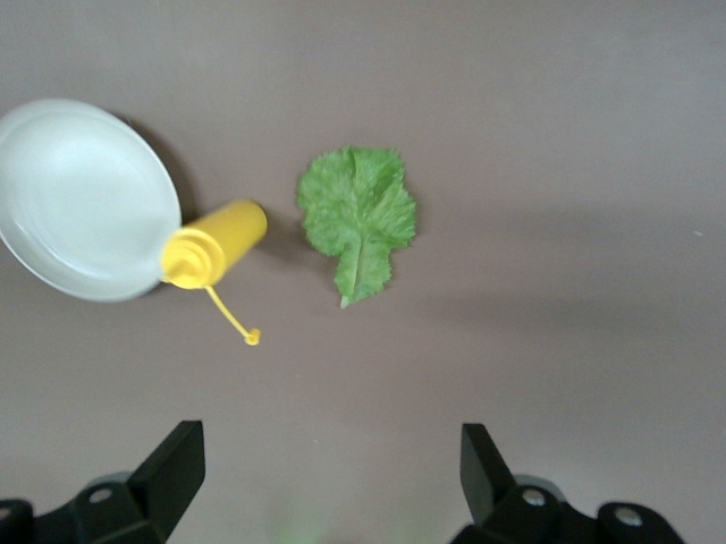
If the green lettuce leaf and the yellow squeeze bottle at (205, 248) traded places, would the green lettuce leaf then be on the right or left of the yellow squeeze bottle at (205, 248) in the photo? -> Left.
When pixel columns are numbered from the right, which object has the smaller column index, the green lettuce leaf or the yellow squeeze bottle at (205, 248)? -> The green lettuce leaf.
